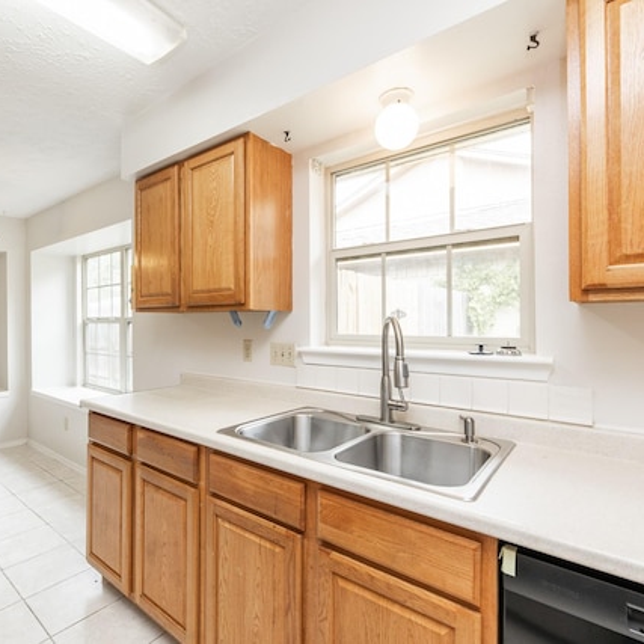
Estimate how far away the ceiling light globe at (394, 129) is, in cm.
145.0
